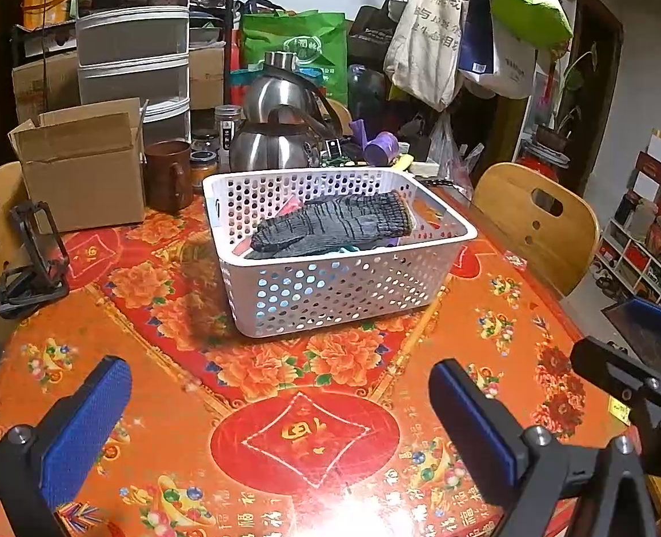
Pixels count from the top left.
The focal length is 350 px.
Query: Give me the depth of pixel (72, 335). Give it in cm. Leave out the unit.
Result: 33.6
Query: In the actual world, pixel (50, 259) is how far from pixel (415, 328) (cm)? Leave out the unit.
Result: 55.0
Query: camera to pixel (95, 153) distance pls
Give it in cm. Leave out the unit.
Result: 43.0
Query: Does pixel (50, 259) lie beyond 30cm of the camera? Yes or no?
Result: Yes
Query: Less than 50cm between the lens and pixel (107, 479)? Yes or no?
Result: Yes
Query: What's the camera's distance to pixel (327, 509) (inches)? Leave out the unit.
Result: 9.8
